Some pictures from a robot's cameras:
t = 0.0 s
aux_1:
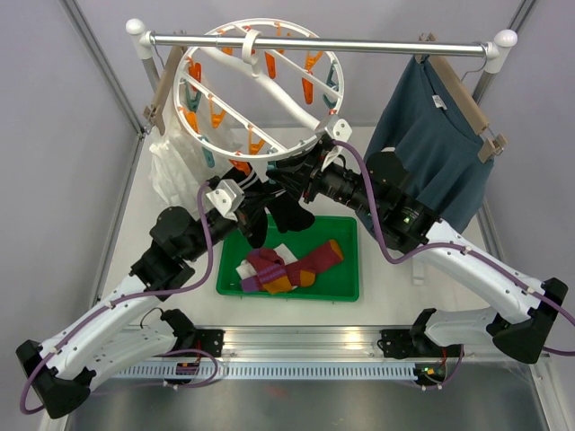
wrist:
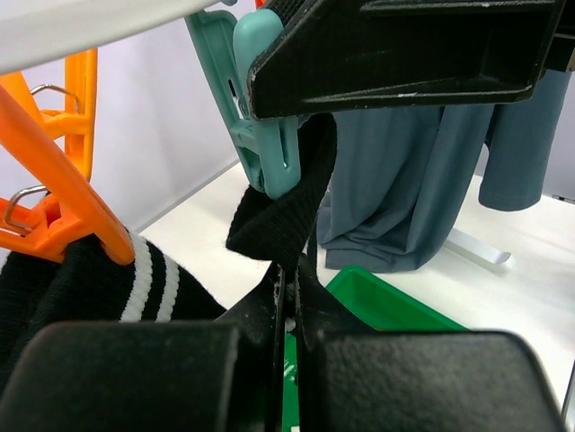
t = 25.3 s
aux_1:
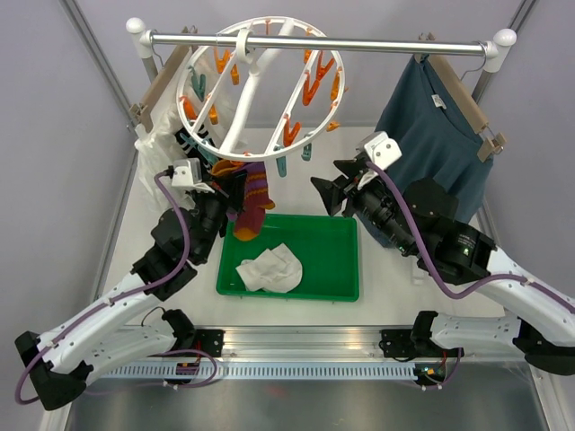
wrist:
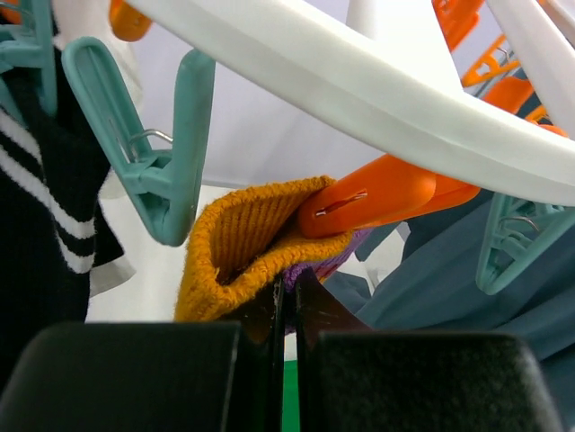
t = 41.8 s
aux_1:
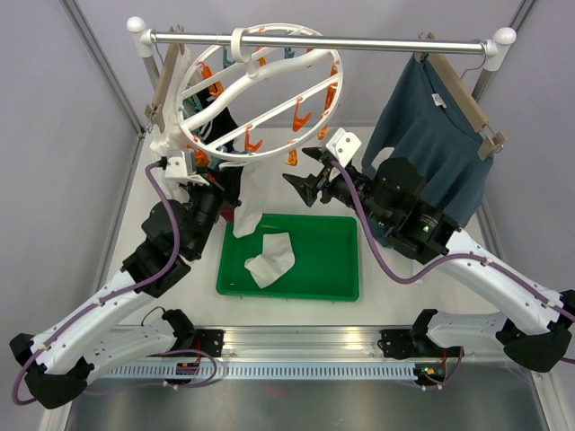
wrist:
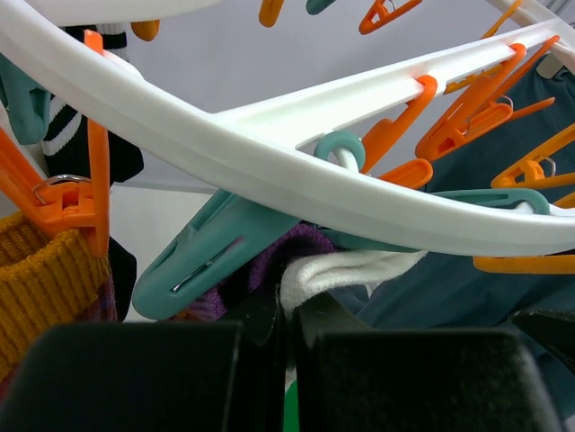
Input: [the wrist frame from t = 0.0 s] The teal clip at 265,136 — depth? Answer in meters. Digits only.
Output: 0.10
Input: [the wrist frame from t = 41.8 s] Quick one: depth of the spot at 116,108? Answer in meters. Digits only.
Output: 0.07
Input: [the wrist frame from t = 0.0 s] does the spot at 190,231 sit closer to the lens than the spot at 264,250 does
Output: No
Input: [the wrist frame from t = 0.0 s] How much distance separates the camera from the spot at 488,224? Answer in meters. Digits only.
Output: 0.62
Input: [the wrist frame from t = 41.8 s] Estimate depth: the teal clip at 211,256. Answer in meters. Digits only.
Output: 0.10
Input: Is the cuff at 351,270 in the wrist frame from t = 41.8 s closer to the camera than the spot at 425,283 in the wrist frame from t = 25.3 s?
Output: Yes
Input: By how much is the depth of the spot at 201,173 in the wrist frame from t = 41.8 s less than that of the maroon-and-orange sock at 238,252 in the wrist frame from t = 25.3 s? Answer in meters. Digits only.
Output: 0.03
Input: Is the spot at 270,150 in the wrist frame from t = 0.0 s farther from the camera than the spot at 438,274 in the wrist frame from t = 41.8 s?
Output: No
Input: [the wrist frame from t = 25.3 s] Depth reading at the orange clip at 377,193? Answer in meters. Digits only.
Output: 0.09
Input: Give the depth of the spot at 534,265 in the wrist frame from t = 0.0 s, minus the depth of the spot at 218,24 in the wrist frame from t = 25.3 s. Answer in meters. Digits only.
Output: 0.49
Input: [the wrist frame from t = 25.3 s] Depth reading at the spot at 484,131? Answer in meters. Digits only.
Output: 0.07
